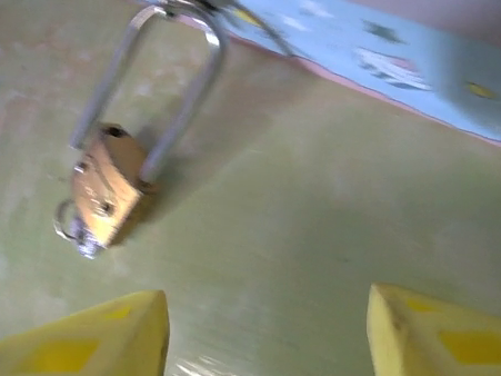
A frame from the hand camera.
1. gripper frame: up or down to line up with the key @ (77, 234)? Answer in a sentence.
In gripper coordinates, pointing straight at the key @ (77, 234) requires the gripper to move down.
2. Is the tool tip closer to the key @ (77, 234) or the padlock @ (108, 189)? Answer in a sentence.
Relative to the fingertips, the closer of the key @ (77, 234) and the padlock @ (108, 189) is the padlock.
